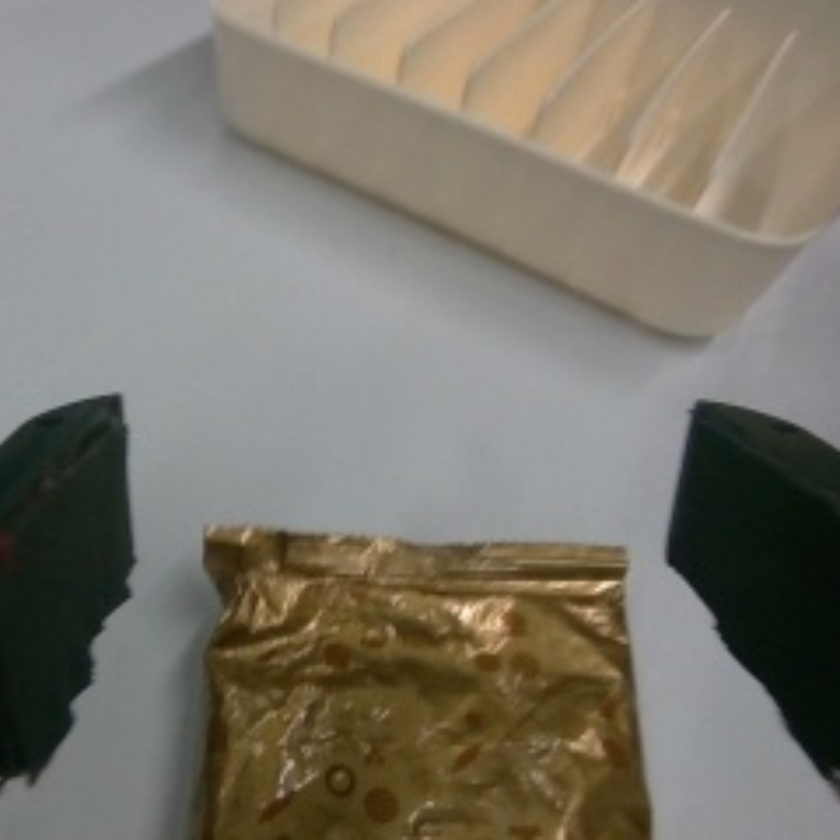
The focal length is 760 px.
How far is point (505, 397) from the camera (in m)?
0.236
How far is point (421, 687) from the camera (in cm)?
15.1
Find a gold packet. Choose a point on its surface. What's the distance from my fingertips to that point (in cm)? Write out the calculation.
Where the fingertips would meet: at (397, 471), depth ≈ 11.4 cm
Gold packet: at (421, 698), depth ≈ 15.0 cm
Forward = object depth − fingertip depth = 15.0 − 11.4 = 3.6 cm
Right of the fingertips ≈ 0.8 cm
Down from the fingertips ≈ 4.7 cm
Distance = √(forward² + right² + down²) = √(3.6² + 0.8² + 4.7²) = 6.0 cm
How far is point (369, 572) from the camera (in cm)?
16.6
